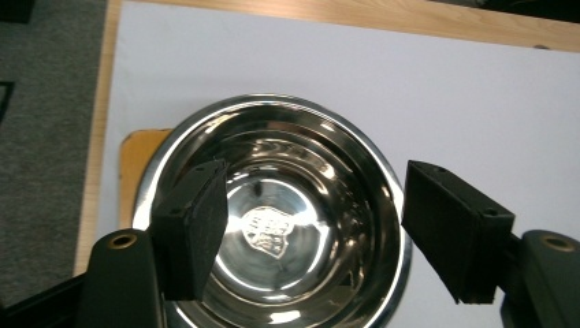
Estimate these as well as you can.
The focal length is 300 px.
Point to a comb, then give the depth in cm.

not visible

